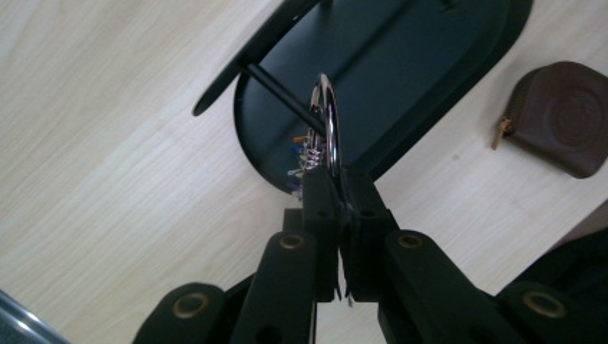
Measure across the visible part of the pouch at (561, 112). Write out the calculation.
Actual span ≈ 8.6 cm
Edge pixels: (546, 157), (579, 64)
Span in pixels = √((579 − 546)² + (157 − 64)²) = 99 px
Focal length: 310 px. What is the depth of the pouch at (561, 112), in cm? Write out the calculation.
Distance from the camera = focal length × actual span / span in pixels = 310 × 8.6 / 99 = 26.9 cm
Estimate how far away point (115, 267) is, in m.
0.297
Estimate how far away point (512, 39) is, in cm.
29.0
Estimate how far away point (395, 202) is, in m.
0.310
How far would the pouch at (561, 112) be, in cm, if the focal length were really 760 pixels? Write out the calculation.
Distance from the camera = focal length × actual span / span in pixels = 760 × 8.6 / 99 = 66.0 cm
